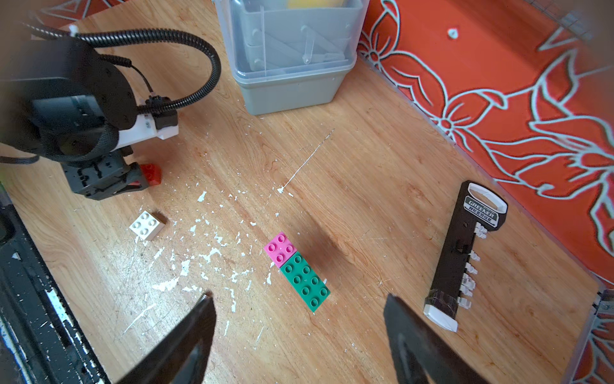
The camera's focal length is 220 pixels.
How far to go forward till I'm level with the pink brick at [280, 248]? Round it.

About 15 cm

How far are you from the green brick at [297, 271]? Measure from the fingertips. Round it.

About 19 cm

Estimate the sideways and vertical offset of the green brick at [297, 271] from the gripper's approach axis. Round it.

1 cm left, 12 cm down

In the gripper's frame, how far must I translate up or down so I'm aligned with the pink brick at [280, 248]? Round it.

10 cm down

